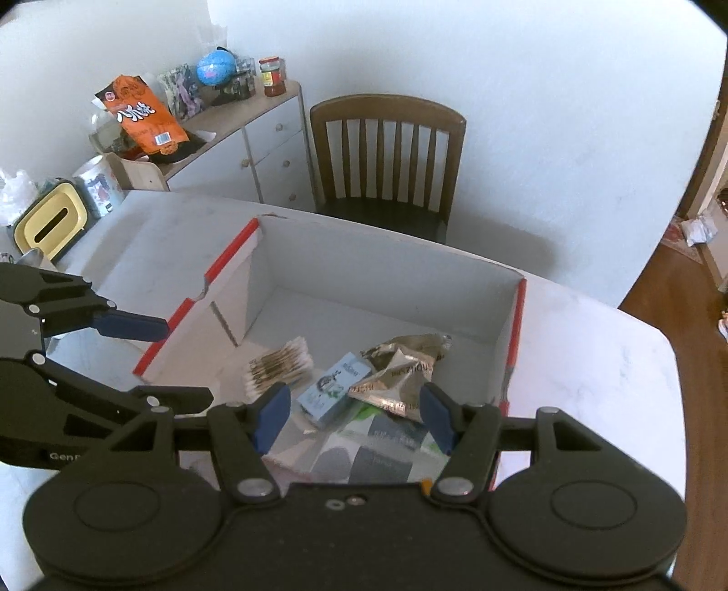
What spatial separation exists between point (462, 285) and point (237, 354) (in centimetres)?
25.1

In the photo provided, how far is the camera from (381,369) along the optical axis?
307 millimetres

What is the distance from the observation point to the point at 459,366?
342 mm

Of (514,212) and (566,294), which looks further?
(514,212)

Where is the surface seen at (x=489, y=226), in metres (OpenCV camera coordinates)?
(0.462, -0.292, 1.082)

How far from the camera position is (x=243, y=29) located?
80.8 centimetres

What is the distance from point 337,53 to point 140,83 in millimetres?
621

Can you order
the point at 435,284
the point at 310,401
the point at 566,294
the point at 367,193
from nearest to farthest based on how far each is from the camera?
the point at 310,401, the point at 435,284, the point at 566,294, the point at 367,193

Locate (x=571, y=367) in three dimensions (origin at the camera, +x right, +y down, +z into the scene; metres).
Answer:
(0.247, 0.064, 0.328)

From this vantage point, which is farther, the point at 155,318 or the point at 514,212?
the point at 514,212

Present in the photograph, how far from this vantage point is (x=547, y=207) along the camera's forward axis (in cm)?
92.7

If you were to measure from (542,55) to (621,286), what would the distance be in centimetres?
85.7

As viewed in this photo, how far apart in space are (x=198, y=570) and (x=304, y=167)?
4.125 feet

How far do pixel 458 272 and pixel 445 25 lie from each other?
31.81 inches

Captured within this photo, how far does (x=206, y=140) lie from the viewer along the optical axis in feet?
2.30

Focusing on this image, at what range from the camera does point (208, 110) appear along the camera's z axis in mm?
930

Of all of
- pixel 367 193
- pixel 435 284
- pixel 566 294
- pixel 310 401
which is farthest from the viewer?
pixel 367 193

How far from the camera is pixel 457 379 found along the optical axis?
13.06 inches

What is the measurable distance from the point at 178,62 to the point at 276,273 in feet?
3.28

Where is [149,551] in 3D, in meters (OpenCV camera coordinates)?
(-0.032, 0.037, 0.035)

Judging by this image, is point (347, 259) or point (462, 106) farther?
point (462, 106)

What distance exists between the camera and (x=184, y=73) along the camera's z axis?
2.652 feet

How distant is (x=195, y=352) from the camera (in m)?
0.30
